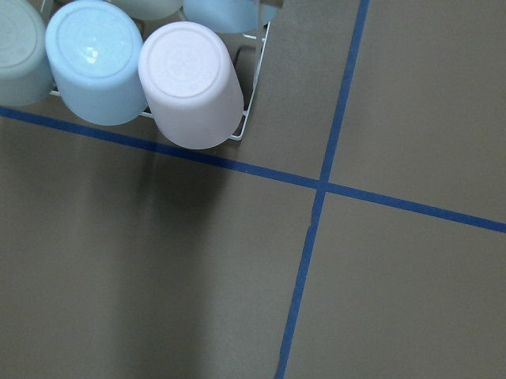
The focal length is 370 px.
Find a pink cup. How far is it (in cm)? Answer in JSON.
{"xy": [190, 84], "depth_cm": 22.5}
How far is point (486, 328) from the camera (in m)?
0.39
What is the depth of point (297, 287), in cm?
38.1
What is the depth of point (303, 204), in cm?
38.4
